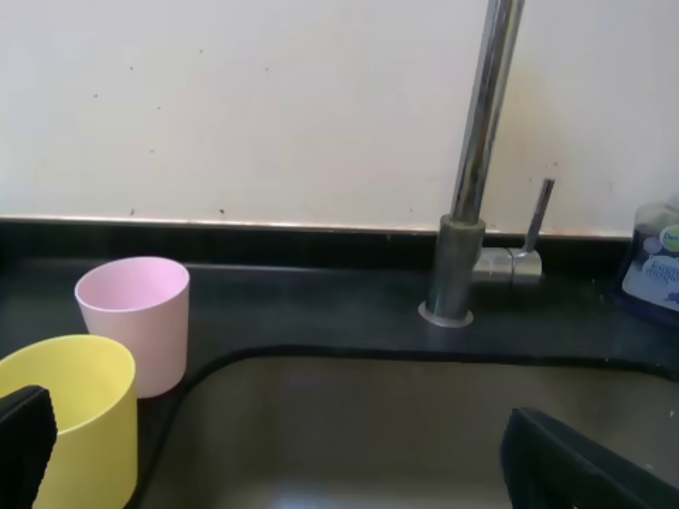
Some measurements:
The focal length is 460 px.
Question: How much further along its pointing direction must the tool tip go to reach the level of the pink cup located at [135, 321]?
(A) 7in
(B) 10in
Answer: A

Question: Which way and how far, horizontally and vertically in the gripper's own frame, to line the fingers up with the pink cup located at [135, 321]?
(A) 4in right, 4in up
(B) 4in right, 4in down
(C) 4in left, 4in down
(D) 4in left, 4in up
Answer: C

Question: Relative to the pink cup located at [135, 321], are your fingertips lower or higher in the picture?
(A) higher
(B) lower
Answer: B

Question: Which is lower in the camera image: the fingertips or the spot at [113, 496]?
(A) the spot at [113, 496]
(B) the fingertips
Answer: A

